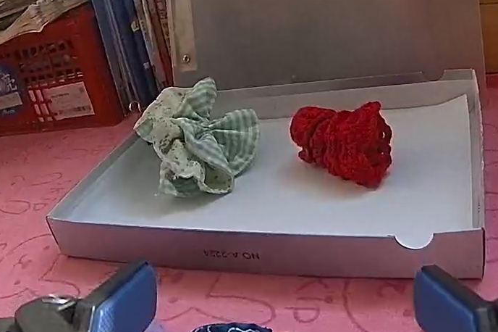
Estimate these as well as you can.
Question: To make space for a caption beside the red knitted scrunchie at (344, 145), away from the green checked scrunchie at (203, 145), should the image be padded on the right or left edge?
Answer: Right

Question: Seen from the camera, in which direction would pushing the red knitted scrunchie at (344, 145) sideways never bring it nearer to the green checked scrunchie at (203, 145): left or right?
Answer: Right

